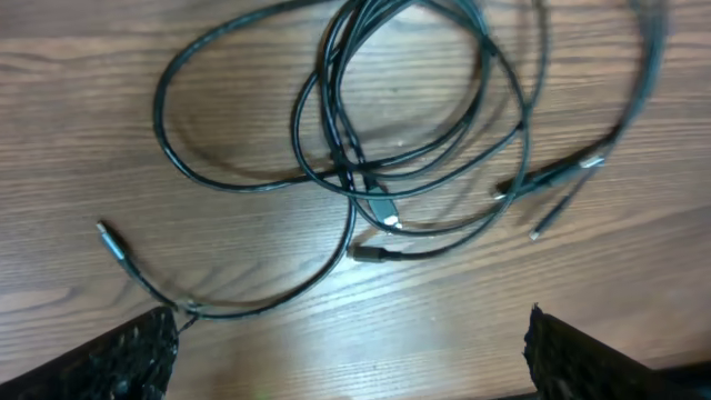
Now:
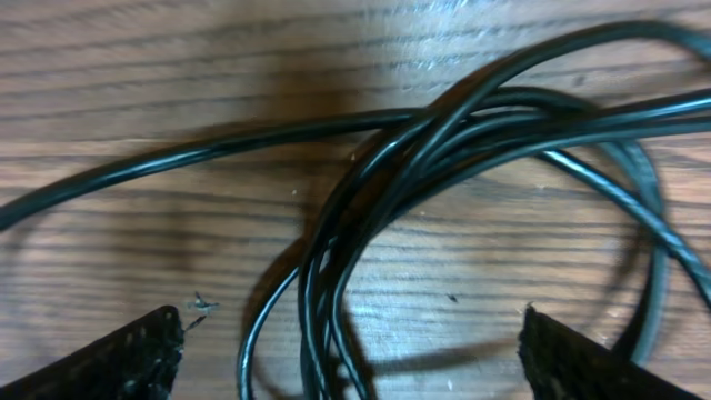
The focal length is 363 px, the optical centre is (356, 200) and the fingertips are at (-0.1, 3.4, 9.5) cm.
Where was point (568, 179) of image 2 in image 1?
[439, 17]
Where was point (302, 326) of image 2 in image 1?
[323, 108]
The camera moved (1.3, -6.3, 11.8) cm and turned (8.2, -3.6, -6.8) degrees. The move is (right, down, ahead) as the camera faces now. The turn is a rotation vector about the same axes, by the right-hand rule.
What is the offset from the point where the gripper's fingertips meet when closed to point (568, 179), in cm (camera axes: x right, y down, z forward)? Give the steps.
Same point in image 1: (439, 17)
Lens distortion: small
Corrected for the turn = (439, 17) rotated by (-8.2, 3.6, 6.8) degrees = (475, 87)
Disparity in x = 475 - 568 = -93 px
Pixels from centre = 475 - 356 = 119 px
Depth = (focal length * move right - pixels from centre * move ahead) / disparity = (363 * 1.3 - 119 * 11.8) / (-93) = (471.9 - 1404.2) / (-93) = -932.3 / (-93) = 10.0 cm
Right of the camera = (x - centre x) * depth / focal length = (568 - 356) * 10.0 / 363 = 5.8 cm
Down from the camera = (y - centre y) * depth / focal length = (179 - 200) * 10.0 / 363 = -0.6 cm
From the fingertips = (right, down, depth) - fingertips = (5.8, -0.6, 10.0) - (-0.1, 3.4, 9.5) = (5.9, -4.0, 0.5) cm
If I closed now, would that point be between the fingertips? no
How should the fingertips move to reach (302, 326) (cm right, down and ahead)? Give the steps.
Same point in image 1: (323, 108)
Lens distortion: small
Corrected for the turn = (323, 108) rotated by (-8.2, 3.6, 6.8) degrees = (354, 160)
Disparity in y = 160 - 326 = -166 px
Pixels from centre = 160 - 200 = -40 px
Depth = (focal length * move down - pixels from centre * move ahead) / disparity = (363 * (-6.3) - (-40) * 11.8) / (-166) = (-2286.9 - (-472)) / (-166) = -1814.9 / (-166) = 10.9 cm
Right of the camera = (x - centre x) * depth / focal length = (302 - 356) * 10.9 / 363 = -1.6 cm
Down from the camera = (y - centre y) * depth / focal length = (326 - 200) * 10.9 / 363 = 3.8 cm
From the fingertips = (right, down, depth) - fingertips = (-1.6, 3.8, 10.9) - (-0.1, 3.4, 9.5) = (-1.5, 0.4, 1.4) cm
If I closed now, would that point be between the fingertips? maybe
